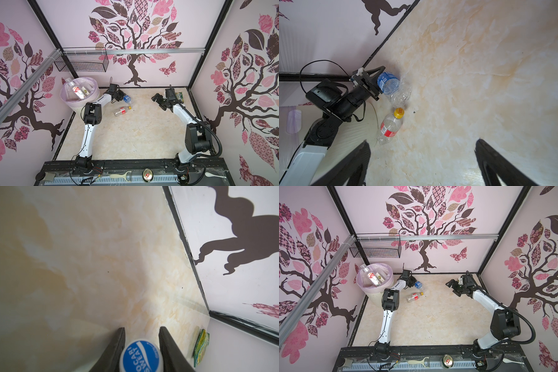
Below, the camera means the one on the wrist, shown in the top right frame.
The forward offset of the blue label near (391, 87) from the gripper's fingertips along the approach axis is 23.8 centimetres.
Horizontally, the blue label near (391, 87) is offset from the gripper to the left.
